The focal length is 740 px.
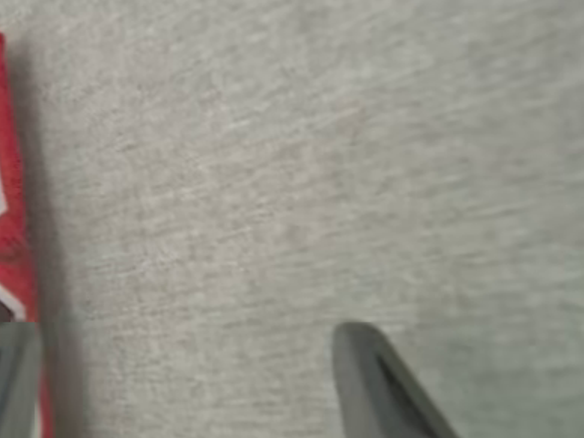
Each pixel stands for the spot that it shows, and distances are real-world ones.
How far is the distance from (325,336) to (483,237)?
3.0 cm

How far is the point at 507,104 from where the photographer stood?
11.7cm

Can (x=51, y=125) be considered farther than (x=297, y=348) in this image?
Yes

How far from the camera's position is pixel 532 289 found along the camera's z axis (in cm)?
11.3

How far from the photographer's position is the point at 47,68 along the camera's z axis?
165 mm

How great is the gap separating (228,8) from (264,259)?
48 millimetres

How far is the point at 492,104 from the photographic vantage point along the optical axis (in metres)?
0.118

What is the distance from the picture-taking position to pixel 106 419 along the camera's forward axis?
14.7 centimetres

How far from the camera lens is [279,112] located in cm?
13.4

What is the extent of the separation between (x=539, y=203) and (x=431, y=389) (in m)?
0.032

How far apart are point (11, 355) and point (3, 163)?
0.074m

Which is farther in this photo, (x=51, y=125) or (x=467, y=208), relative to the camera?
(x=51, y=125)

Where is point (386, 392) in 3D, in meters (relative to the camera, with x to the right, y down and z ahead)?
(0.011, 0.021, 0.091)

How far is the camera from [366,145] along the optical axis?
0.126m

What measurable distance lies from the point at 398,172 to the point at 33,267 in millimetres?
85

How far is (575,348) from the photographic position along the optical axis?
11.0cm

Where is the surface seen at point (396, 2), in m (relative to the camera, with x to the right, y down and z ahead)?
(0.016, -0.035, 0.127)

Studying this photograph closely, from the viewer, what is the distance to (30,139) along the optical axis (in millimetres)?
165

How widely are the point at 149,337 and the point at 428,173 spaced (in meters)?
0.062

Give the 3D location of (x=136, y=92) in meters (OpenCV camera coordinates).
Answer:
(-0.032, -0.026, 0.151)
